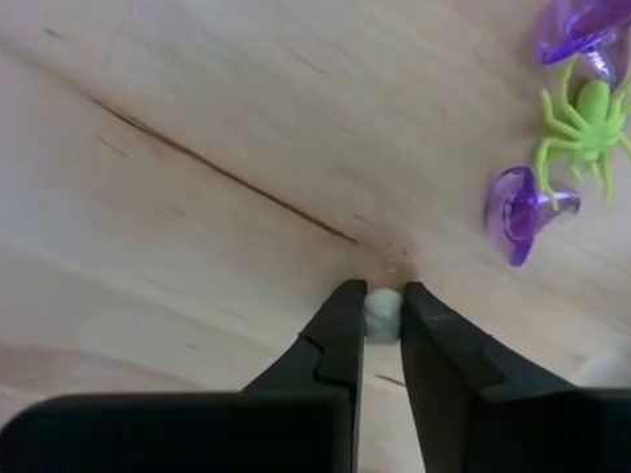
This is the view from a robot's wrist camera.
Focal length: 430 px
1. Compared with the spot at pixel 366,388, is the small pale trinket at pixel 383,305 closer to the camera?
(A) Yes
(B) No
(A) Yes
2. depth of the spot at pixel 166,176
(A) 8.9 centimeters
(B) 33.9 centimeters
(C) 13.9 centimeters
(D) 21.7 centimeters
(A) 8.9 centimeters
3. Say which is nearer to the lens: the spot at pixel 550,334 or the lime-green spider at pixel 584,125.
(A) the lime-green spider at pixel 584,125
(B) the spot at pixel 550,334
(A) the lime-green spider at pixel 584,125
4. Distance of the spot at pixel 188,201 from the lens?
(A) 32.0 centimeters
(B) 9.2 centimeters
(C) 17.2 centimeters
(B) 9.2 centimeters
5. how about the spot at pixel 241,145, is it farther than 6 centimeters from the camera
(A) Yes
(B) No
(A) Yes
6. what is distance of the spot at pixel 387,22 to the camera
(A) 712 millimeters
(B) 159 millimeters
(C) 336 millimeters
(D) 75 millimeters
(D) 75 millimeters
